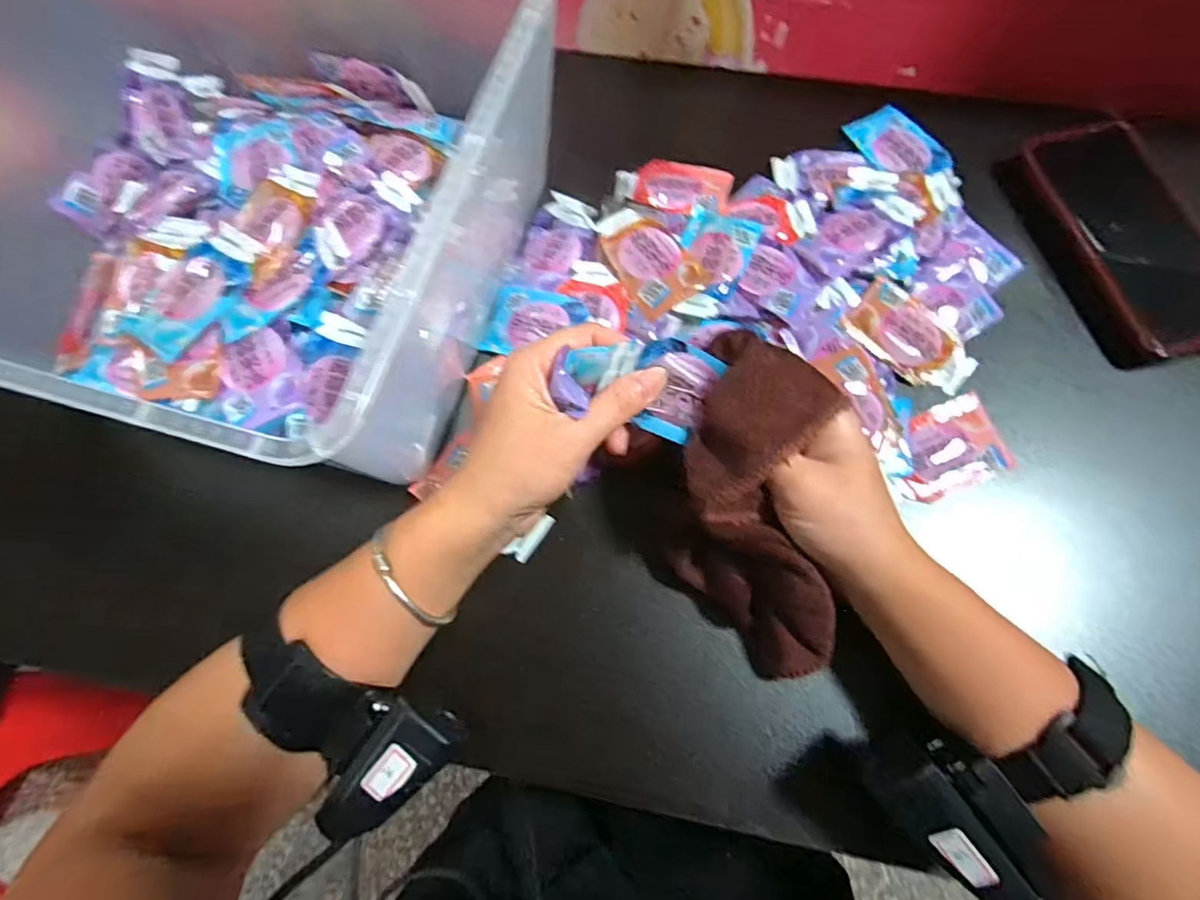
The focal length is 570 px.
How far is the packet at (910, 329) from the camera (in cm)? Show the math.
Endpoints: (860, 297), (964, 381)
Real span ≈ 8.3 cm
Apparent span = √((964 − 860)² + (381 − 297)²) = 134 px
Distance from the camera = focal length × real span ÷ apparent span = 570 × 8.3 ÷ 134 = 35.3 cm
